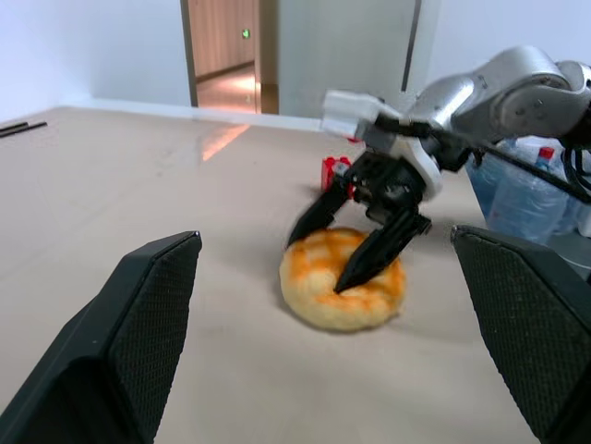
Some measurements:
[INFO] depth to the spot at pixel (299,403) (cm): 20
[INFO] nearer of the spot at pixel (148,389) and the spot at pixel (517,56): spot at pixel (148,389)
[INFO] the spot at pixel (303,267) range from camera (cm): 24
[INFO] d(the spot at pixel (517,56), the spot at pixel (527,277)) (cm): 26
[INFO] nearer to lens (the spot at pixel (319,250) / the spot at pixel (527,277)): spot at pixel (527,277)
